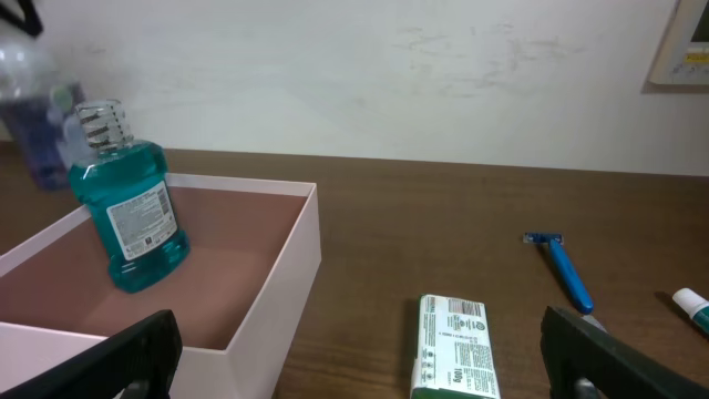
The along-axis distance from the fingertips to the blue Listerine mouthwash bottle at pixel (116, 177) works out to 0.209 metres.
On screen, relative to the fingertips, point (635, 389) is lower.
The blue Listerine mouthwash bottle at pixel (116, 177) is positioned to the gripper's left.
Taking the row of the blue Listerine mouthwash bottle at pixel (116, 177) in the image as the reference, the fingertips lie below it.
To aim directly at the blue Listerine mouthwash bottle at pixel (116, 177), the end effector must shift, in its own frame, down.
